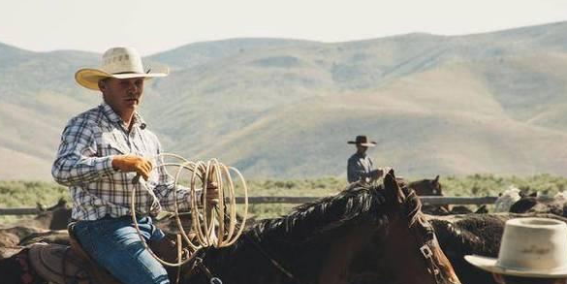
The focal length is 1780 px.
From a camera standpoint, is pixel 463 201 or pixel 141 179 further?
pixel 463 201

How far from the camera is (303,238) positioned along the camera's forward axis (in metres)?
11.1

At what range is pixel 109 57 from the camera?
1092cm

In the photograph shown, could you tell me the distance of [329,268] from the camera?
11.0 metres

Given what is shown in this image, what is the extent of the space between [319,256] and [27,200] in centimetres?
4917

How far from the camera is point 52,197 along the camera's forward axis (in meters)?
63.2

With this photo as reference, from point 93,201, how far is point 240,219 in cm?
1826

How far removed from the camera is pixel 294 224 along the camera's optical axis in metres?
11.2

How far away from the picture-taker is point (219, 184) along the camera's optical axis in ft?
36.2

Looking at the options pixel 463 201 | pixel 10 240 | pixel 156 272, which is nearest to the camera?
pixel 156 272

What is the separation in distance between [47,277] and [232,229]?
114 cm

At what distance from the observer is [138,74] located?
35.5 feet

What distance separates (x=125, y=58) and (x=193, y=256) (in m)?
1.27

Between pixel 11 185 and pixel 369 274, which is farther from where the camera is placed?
pixel 11 185

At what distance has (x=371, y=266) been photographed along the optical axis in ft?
36.3

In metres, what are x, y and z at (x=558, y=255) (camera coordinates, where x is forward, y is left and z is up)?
(6.37, -0.98, -0.40)

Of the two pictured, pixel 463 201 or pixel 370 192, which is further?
pixel 463 201

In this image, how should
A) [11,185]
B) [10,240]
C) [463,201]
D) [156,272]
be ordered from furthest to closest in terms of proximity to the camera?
1. [11,185]
2. [463,201]
3. [10,240]
4. [156,272]

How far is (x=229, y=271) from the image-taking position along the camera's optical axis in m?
10.9

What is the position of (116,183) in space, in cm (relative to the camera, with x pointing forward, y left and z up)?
(1034, 97, -24)

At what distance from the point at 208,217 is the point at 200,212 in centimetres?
45

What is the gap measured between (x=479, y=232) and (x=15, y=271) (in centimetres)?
650

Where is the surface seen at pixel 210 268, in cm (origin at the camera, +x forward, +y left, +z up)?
(1091, 44, -77)
